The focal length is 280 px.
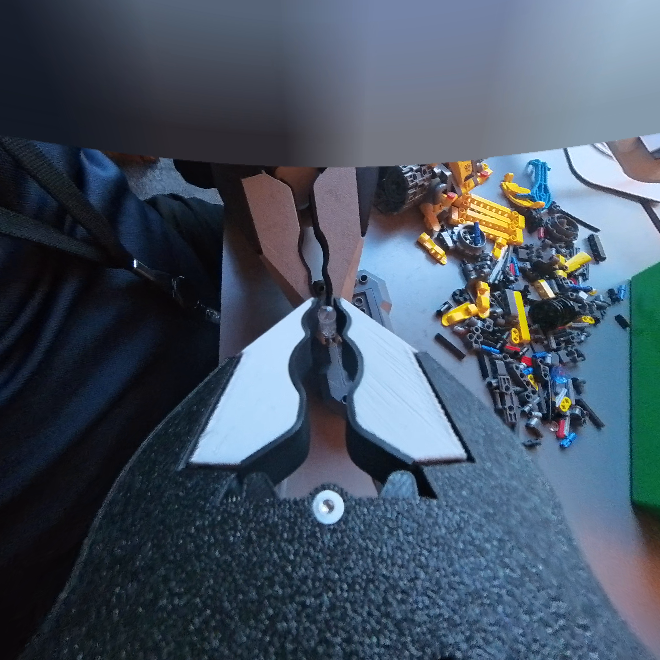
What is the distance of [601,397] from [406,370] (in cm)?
29.8

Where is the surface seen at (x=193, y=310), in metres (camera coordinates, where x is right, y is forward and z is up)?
(-0.112, 0.226, 0.016)

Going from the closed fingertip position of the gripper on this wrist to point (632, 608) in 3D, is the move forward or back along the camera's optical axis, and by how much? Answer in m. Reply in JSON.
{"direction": "forward", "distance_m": 0.047}

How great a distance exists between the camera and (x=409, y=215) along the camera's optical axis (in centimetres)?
30.1

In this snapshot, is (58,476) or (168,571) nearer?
(168,571)

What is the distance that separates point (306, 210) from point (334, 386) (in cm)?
13.0

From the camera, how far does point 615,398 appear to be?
0.268 metres

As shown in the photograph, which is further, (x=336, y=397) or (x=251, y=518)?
(x=336, y=397)

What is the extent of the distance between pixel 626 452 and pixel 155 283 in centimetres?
41.4

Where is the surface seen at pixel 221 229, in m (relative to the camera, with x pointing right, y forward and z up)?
(-0.143, 0.365, 0.132)

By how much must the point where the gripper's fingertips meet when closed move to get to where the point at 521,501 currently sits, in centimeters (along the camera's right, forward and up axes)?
(4.0, -9.6, -4.9)

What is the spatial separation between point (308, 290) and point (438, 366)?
0.091 m

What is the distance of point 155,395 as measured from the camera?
194mm

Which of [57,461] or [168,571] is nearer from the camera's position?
[168,571]

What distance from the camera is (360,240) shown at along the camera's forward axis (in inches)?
6.30

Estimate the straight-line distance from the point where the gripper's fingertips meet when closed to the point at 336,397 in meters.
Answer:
0.062

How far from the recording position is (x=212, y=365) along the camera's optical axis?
0.242 meters

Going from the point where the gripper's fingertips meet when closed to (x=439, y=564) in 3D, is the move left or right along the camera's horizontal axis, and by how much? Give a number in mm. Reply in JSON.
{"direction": "right", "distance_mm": 18}

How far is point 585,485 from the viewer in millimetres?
228

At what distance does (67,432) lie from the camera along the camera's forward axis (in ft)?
0.484

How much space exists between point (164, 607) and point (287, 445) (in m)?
0.033

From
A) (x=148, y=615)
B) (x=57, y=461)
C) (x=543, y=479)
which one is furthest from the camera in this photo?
(x=57, y=461)

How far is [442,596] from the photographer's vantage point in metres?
0.041

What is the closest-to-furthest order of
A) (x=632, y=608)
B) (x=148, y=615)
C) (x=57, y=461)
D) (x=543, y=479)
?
(x=148, y=615), (x=543, y=479), (x=57, y=461), (x=632, y=608)

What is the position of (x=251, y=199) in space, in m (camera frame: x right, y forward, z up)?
(-0.043, 0.151, 0.071)

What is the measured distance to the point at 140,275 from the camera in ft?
0.595

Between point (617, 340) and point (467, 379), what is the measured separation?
0.655ft
